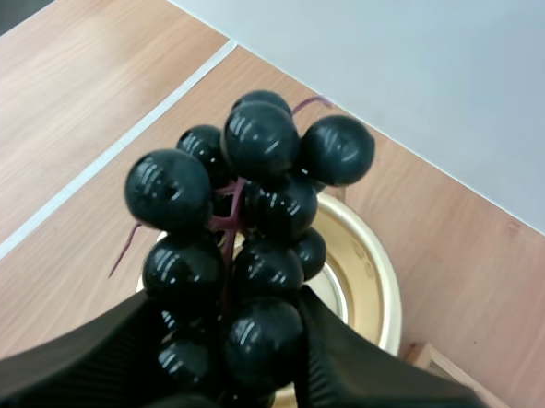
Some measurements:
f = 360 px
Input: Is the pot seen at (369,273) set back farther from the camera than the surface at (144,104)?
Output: No.
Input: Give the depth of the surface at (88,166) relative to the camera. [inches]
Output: 13.4 in.
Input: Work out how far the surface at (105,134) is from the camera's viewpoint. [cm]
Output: 35.6 cm.
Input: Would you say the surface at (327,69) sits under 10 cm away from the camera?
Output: No.
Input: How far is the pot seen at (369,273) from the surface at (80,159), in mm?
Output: 288 mm.
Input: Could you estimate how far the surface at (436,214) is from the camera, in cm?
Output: 32.0 cm.
